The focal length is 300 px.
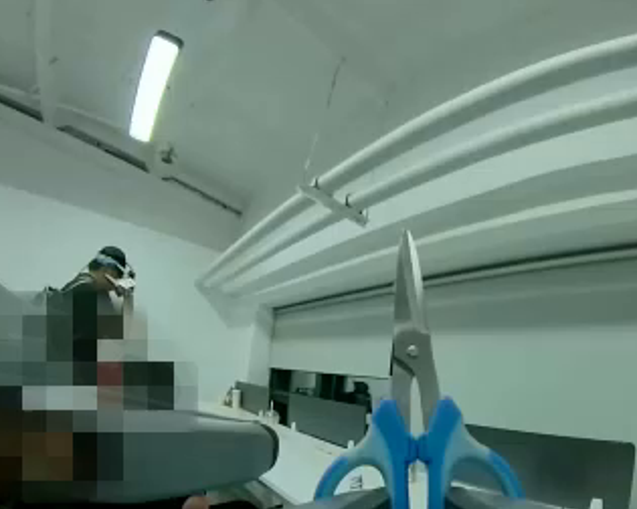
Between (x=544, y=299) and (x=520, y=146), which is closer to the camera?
(x=520, y=146)

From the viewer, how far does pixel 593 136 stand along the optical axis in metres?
0.93

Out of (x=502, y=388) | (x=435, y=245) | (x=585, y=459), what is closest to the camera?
(x=585, y=459)

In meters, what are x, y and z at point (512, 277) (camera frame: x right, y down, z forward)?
(0.939, 0.073, 1.307)

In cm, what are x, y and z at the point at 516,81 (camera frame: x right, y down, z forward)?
(54.2, -57.1, 79.2)

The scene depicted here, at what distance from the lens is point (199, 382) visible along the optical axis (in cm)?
328.1

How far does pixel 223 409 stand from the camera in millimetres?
2641

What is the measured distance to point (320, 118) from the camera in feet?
9.00

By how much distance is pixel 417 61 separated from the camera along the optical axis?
207.6 cm

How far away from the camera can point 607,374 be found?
0.76 m

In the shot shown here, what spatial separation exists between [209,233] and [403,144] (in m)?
3.26

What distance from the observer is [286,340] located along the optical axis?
117.73 inches

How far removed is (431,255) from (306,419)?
129.8 centimetres

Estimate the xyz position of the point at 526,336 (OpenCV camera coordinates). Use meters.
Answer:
(0.928, 0.335, 1.123)

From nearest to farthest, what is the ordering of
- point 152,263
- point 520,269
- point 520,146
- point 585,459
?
point 585,459 < point 520,146 < point 520,269 < point 152,263

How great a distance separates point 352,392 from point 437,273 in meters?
1.22

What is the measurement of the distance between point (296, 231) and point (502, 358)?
151.2 cm

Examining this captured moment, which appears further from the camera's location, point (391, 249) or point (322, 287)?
point (322, 287)

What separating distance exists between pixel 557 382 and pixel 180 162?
414.3 centimetres

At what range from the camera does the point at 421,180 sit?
1.34m

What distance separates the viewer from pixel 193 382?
321.8 centimetres

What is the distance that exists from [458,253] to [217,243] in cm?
324.0

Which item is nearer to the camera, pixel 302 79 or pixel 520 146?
pixel 520 146
